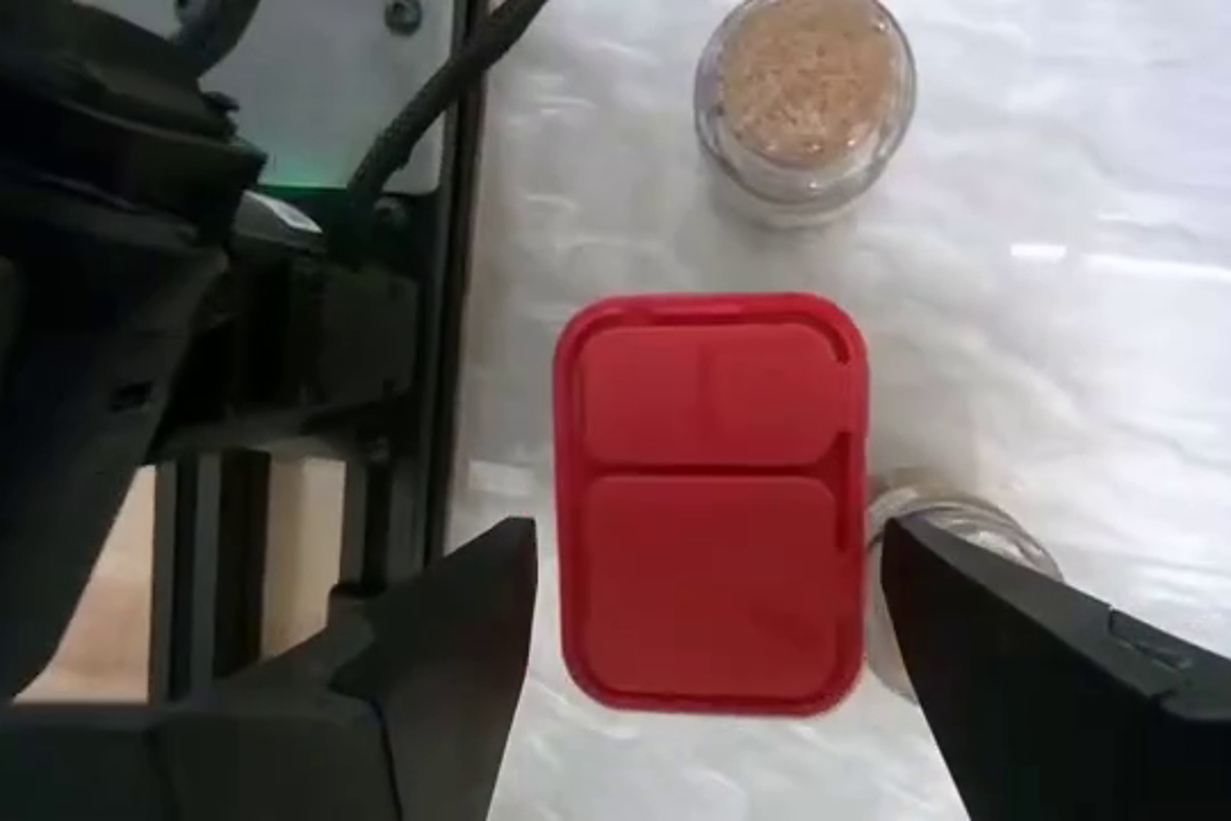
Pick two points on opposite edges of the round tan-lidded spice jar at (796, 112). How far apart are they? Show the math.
Actual size ≈ 3.9 cm
Endpoints: (696, 112), (910, 112)
Apparent size = 910 - 696 = 214 px
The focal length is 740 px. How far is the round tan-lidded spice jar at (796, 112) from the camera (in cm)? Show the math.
Depth = focal length * actual size / apparent size = 740 * 3.9 / 214 = 13.5 cm
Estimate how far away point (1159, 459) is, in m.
0.183
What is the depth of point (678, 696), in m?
0.112
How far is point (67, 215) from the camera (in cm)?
6.7
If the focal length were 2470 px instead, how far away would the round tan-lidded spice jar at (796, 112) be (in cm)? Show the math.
Depth = focal length * actual size / apparent size = 2470 * 3.9 / 214 = 45.0 cm
